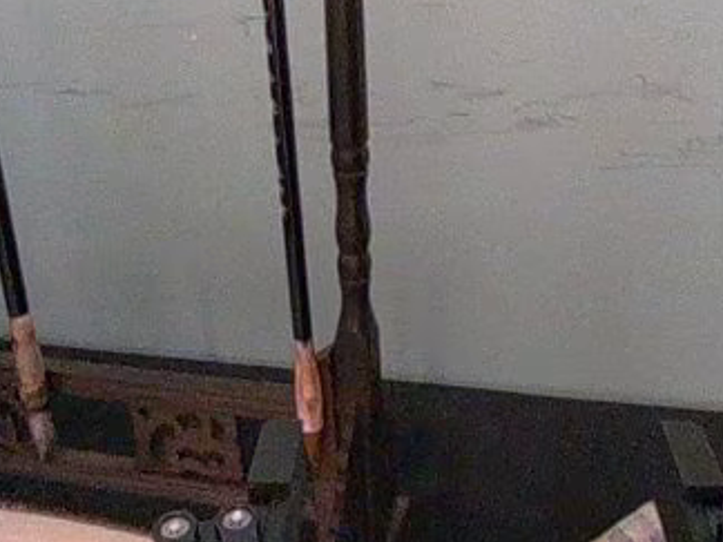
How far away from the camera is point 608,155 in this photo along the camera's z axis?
452 millimetres

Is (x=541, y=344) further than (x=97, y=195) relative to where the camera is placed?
No

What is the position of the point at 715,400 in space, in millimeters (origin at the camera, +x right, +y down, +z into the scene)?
(202, 74, 496)

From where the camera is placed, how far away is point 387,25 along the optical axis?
18.03 inches

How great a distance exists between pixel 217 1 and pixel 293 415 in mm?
248

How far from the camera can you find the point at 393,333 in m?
0.542

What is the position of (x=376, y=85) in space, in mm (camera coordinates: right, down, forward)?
(8, -101, 475)

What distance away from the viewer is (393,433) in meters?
0.501

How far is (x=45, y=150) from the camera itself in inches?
22.22

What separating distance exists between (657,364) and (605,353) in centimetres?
2.9

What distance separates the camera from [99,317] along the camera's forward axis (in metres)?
0.611

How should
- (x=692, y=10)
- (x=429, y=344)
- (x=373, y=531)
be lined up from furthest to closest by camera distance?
1. (x=429, y=344)
2. (x=692, y=10)
3. (x=373, y=531)

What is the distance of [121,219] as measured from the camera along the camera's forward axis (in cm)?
57.0

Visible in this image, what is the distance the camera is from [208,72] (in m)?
0.503

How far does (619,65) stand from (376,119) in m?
0.136

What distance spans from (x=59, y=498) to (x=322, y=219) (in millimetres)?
199

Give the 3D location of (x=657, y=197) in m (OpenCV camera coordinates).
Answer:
(0.157, -0.039, 0.454)

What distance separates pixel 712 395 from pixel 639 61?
0.200 metres

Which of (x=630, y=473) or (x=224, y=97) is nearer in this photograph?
(x=630, y=473)

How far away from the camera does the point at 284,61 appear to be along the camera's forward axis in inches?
11.21

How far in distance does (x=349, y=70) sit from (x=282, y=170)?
0.135 ft

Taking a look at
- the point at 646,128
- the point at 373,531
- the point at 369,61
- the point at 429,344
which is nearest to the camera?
the point at 373,531

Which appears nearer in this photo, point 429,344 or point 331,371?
point 331,371
